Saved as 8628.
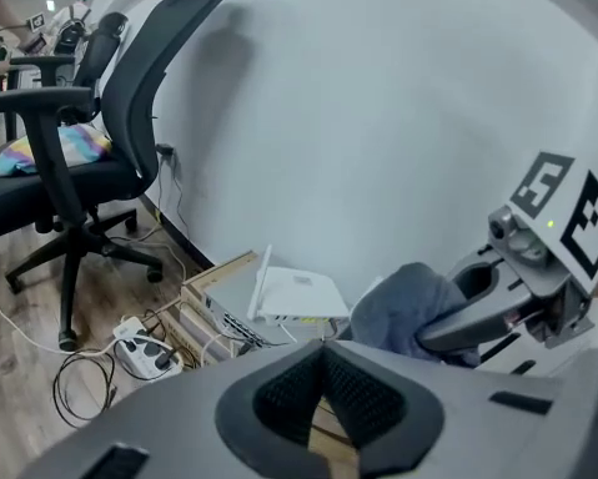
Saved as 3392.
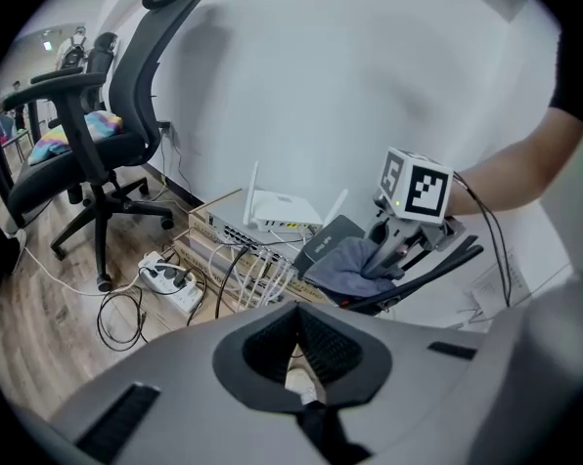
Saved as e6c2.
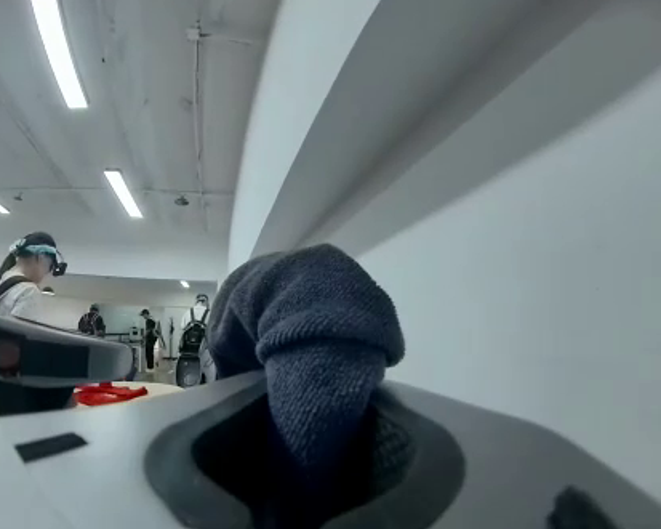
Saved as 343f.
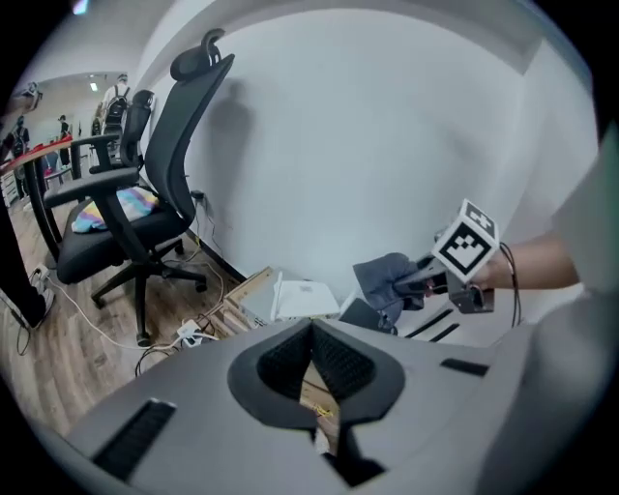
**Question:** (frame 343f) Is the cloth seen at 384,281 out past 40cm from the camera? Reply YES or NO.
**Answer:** NO

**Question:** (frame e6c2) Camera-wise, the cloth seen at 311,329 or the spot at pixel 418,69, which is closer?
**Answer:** the cloth seen at 311,329

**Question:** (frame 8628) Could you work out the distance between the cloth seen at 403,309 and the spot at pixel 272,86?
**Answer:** approx. 56.0cm

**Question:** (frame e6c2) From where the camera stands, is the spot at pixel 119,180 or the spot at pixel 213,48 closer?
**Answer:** the spot at pixel 213,48

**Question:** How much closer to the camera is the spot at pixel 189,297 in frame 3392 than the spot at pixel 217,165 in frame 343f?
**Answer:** 22.1cm

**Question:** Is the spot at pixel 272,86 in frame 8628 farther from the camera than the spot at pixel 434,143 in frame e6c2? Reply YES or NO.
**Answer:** YES

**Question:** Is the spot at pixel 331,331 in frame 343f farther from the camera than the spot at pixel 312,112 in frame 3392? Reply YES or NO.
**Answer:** NO

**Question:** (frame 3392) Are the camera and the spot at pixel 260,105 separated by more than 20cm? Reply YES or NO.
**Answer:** YES

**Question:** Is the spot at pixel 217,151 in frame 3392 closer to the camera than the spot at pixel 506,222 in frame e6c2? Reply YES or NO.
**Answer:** NO

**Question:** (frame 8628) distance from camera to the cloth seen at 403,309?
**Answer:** approx. 13.1cm

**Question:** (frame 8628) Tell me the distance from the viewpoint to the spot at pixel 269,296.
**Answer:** approx. 31.3cm

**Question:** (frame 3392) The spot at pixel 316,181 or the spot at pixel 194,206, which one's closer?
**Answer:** the spot at pixel 316,181

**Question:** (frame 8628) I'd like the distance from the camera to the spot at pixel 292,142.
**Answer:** approx. 44.2cm

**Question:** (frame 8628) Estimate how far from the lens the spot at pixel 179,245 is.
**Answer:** approx. 85.4cm

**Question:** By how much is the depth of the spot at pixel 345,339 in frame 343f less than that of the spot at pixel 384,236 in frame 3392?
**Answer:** 15.1cm

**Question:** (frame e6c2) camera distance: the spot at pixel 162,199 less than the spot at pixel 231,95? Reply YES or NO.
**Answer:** NO

